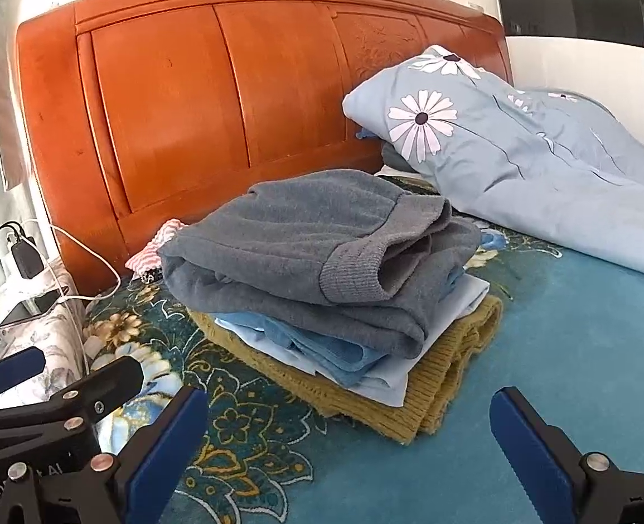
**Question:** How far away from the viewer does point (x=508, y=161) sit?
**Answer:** about 57.7 centimetres

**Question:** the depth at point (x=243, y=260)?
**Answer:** about 24.3 centimetres

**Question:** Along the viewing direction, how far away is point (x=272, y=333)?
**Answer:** about 26.8 centimetres

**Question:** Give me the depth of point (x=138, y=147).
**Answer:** about 54.3 centimetres

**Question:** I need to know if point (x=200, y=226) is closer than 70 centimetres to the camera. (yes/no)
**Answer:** yes

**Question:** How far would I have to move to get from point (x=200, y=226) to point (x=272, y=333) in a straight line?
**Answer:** about 12.5 centimetres

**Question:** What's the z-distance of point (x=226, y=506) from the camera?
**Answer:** about 20.0 centimetres

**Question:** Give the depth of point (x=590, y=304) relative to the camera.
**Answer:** about 32.9 centimetres

